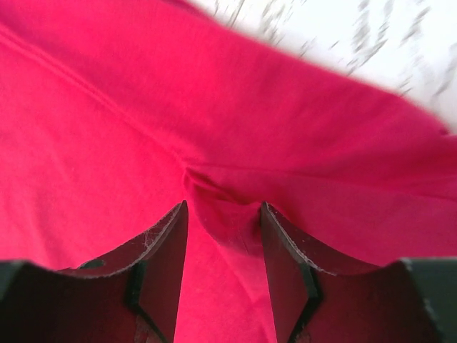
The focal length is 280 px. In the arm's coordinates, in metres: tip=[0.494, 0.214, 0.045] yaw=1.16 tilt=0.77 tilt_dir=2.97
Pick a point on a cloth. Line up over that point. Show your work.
Cloth: pixel (140, 107)
Going straight down, the gripper lands at: (230, 203)
Error right in the picture: about -0.059 m
Error up in the picture: about 0.057 m
Picture right, in the arm's axes = (cos(yaw), sin(yaw)) = (cos(1.16), sin(1.16)) = (0.399, 0.917)
Picture up, in the arm's axes = (-sin(yaw), cos(yaw)) = (-0.917, 0.399)
Move = error right * picture right + error up * picture up = -0.059 * (0.399, 0.917) + 0.057 * (-0.917, 0.399) = (-0.076, -0.031) m
New position = tip + move = (0.494, 0.214) + (-0.076, -0.031) = (0.418, 0.183) m
Distance to move = sqrt((-0.076)^2 + (-0.031)^2) = 0.082 m
Lined up already (within 0.02 m)? 0.082 >= 0.02, so no
